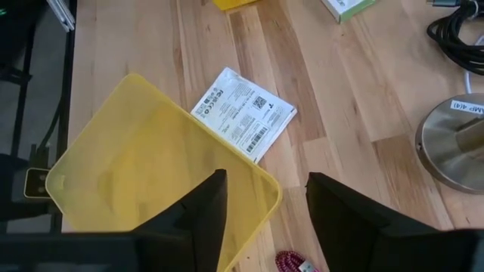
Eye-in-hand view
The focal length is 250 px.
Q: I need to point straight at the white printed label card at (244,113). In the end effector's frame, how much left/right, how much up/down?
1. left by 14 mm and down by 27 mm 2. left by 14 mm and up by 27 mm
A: 1.
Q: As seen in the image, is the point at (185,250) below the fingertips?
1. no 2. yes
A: 2.
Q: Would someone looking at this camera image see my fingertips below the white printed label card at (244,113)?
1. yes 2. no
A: 1.
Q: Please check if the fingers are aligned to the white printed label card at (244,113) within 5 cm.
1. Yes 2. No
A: 1.
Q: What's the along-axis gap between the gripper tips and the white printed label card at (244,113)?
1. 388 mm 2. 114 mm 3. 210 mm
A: 3.
